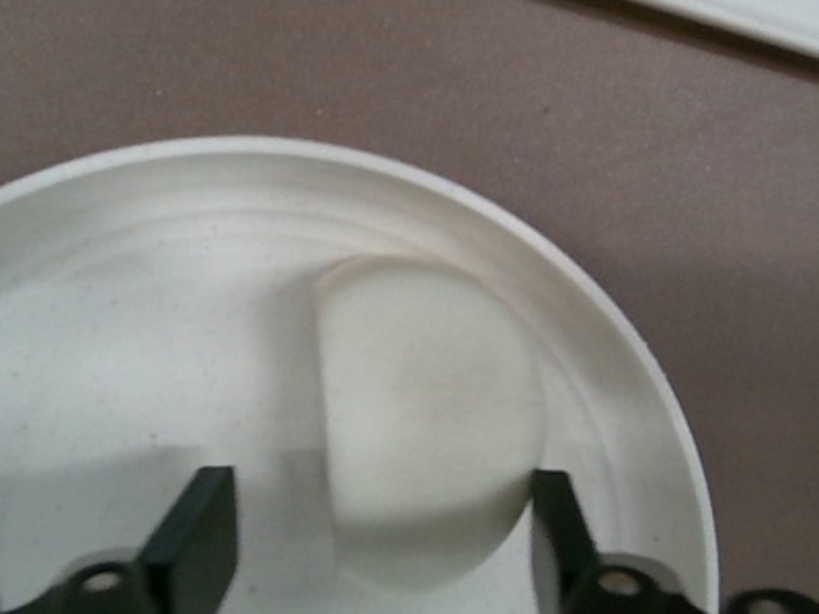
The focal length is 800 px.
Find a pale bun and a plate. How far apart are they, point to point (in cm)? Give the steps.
Pale bun: at (425, 424), depth ~ 14.2 cm
Plate: at (15, 352), depth ~ 16.1 cm
Gap across the image ~ 8.4 cm
Depth gap = 16.1 - 14.2 = 1.9 cm
Distance = sqrt(gap across the image**2 + depth gap**2) = sqrt(8.4**2 + 1.9**2) = 8.6 cm
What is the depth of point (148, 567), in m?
0.12
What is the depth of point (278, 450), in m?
0.17
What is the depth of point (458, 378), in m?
0.14
